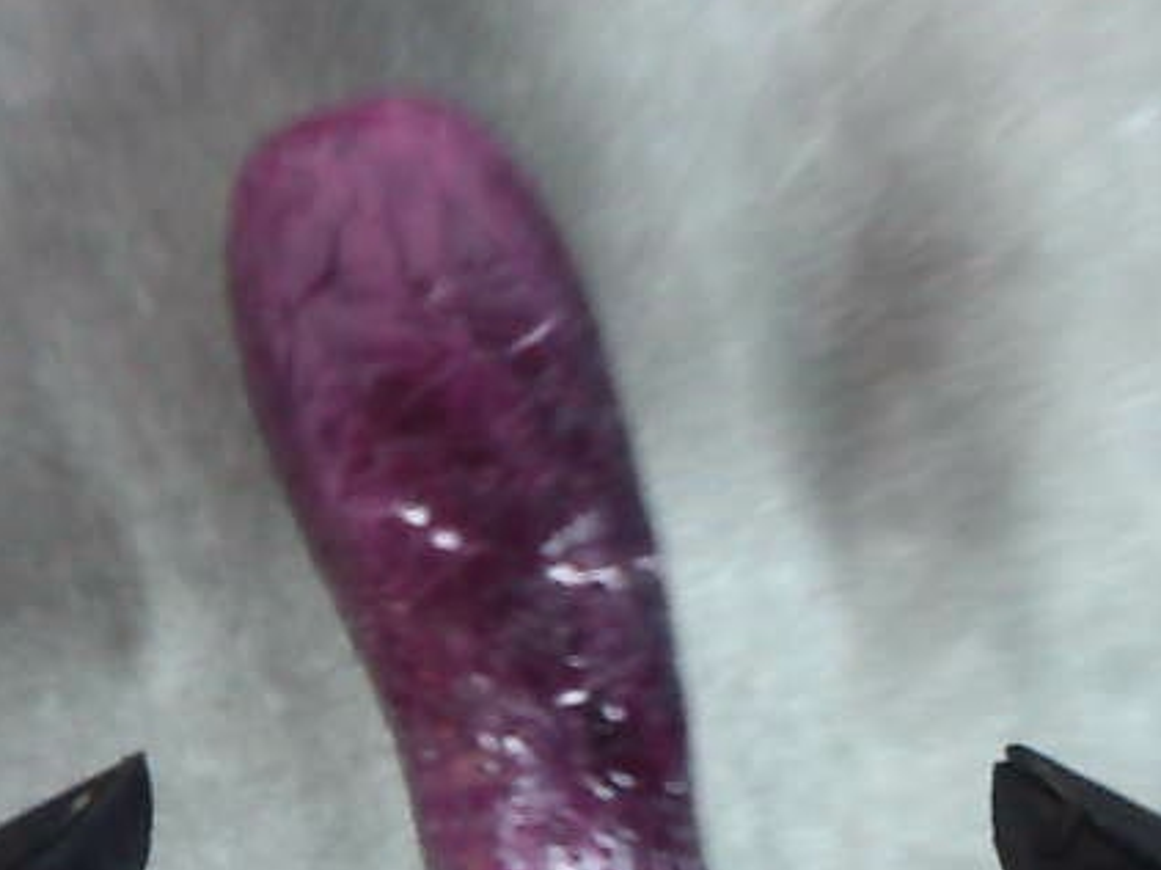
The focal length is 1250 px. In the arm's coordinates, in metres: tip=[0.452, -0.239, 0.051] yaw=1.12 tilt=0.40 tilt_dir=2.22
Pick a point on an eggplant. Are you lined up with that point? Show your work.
Eggplant: at (504, 675)
Going straight down, the gripper lands at: (575, 793)
Gap right in the picture ≈ -0.008 m
Gap up in the picture ≈ 0.014 m
Picture right, in the arm's axes = (cos(yaw), sin(yaw)) = (cos(1.12), sin(1.12)) = (0.436, 0.900)
Picture up, in the arm's axes = (-sin(yaw), cos(yaw)) = (-0.900, 0.436)
Move = gap right × picture right + gap up × picture up = -0.008 × (0.436, 0.900) + 0.014 × (-0.900, 0.436) = (-0.016, -0.001) m
Target = tip + move = (0.452, -0.239) + (-0.016, -0.001) = (0.436, -0.240) m
Length of the move = √((-0.016)² + (-0.001)²) = 0.016 m
Lined up (within 0.02 m)? 0.016 < 0.02, so yes
